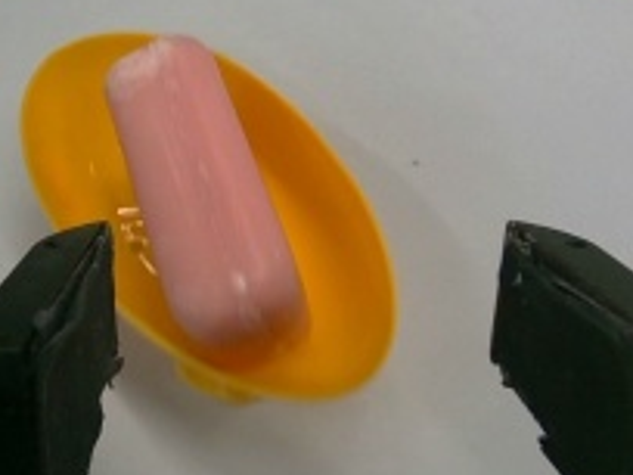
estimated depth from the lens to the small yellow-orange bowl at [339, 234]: 20.1 centimeters
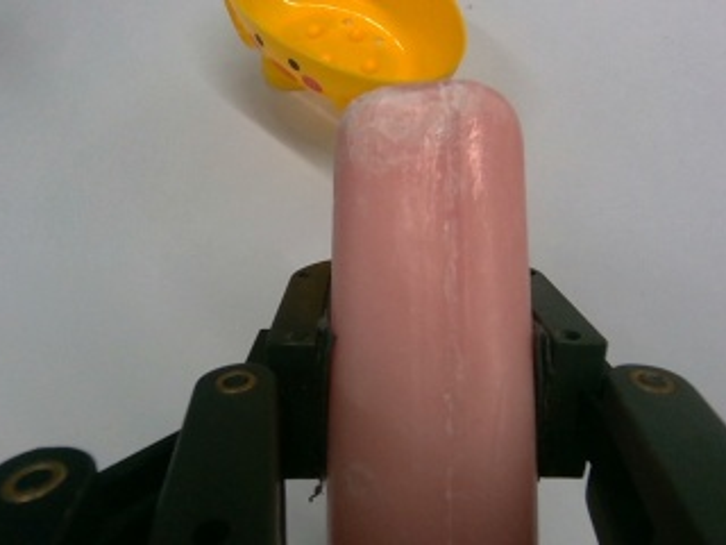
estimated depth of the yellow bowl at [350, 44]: 23.8 centimeters
